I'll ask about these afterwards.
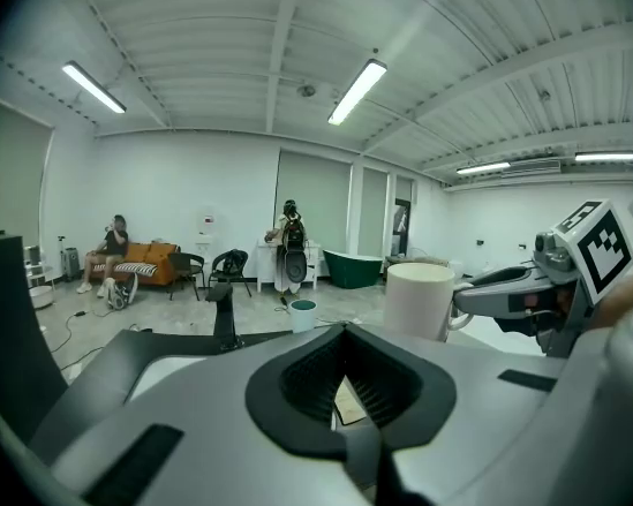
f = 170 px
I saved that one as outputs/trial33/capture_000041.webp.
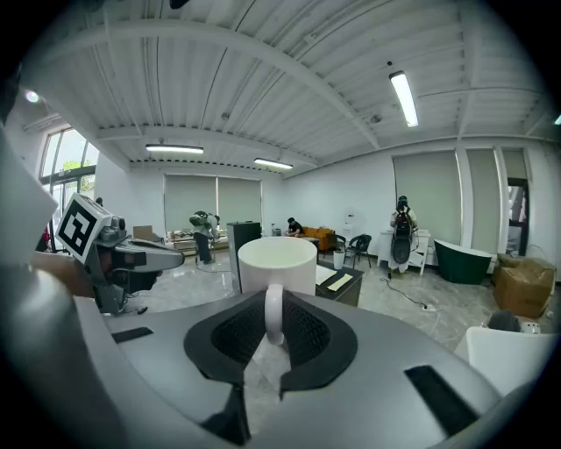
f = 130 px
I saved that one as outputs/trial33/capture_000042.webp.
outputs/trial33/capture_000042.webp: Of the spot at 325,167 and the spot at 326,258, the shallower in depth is the spot at 326,258.
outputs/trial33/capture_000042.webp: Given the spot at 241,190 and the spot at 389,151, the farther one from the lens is the spot at 241,190.
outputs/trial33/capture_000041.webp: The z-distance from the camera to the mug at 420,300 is 0.15 metres.
